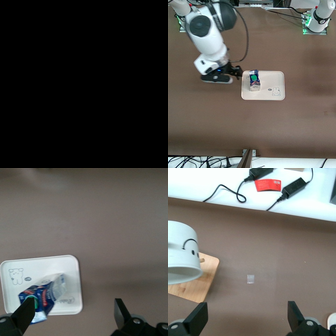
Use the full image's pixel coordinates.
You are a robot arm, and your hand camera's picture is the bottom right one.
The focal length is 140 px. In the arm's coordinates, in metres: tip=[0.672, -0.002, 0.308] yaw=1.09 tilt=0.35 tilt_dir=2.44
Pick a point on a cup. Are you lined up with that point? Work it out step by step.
Cup: pixel (170, 252)
Spot straight below the gripper: (247, 294)
Error right in the image ≈ -0.114 m
Error up in the image ≈ 0.071 m
Image right, in the arm's axes = (cos(yaw), sin(yaw)) = (cos(1.09), sin(1.09)) = (0.462, 0.887)
Image up, in the arm's axes = (-sin(yaw), cos(yaw)) = (-0.887, 0.462)
Move = error right × image right + error up × image up = -0.114 × (0.462, 0.887) + 0.071 × (-0.887, 0.462) = (-0.116, -0.068) m
New position = tip + move = (0.672, -0.002) + (-0.116, -0.068) = (0.556, -0.070) m
Length of the move = √((-0.116)² + (-0.068)²) = 0.134 m
Lined up (within 0.02 m)? 0.134 ≥ 0.02, so no
